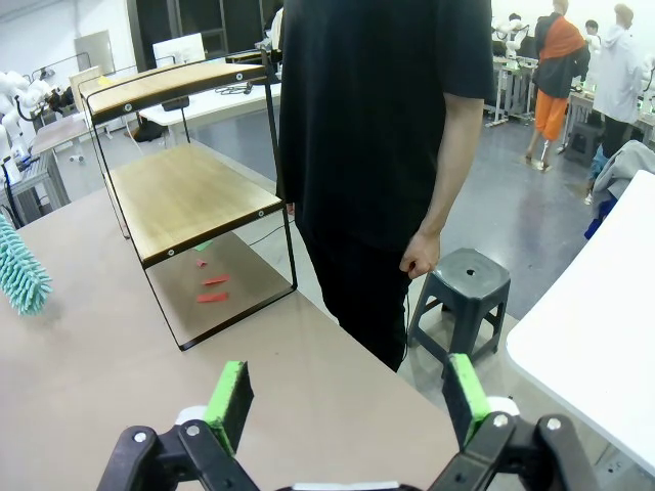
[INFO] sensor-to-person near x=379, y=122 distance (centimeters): 52
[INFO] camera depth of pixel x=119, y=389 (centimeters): 44
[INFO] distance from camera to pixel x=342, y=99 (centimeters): 52
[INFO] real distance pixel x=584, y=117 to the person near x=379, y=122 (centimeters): 387
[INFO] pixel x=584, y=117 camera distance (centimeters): 304
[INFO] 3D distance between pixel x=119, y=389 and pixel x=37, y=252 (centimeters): 58
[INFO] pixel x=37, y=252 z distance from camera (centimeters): 74
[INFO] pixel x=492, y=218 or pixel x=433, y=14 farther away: pixel x=492, y=218
